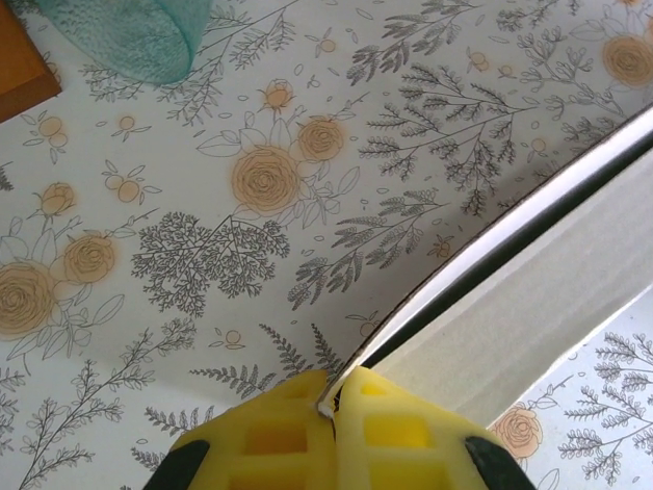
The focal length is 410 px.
sensor-to-surface at (46, 85) distance (cm): 23.1
camera-to-surface at (635, 402) distance (cm): 22.7
the surface at (107, 272) camera distance (cm): 22.1
